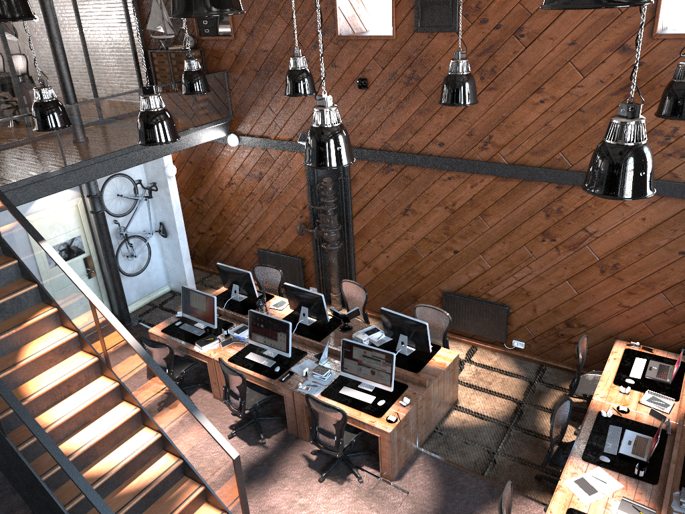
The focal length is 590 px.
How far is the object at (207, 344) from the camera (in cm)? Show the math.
Edge pixels: (194, 349), (219, 339)
True size ~ 36.7 cm
Size in the image = sqrt((219 - 194)**2 + (349 - 339)**2) = 27 px
Distance from the camera = focal length * true size / size in the image = 590 * 36.7 / 27 = 802.0 cm
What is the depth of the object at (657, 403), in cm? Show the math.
Edge pixels: (642, 396), (672, 407)
True size ~ 35.3 cm
Size in the image = sqrt((672 - 642)**2 + (407 - 396)**2) = 32 px
Distance from the camera = focal length * true size / size in the image = 590 * 35.3 / 32 = 650.8 cm
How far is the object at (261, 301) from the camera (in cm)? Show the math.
Edge pixels: (262, 292), (264, 313)
True size ~ 31.3 cm
Size in the image = sqrt((264 - 262)**2 + (313 - 292)**2) = 21 px
Distance from the camera = focal length * true size / size in the image = 590 * 31.3 / 21 = 879.4 cm
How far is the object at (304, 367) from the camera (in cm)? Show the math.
Edge pixels: (290, 370), (317, 364)
True size ~ 35.4 cm
Size in the image = sqrt((317 - 290)**2 + (370 - 364)**2) = 28 px
Distance from the camera = focal length * true size / size in the image = 590 * 35.4 / 28 = 745.9 cm
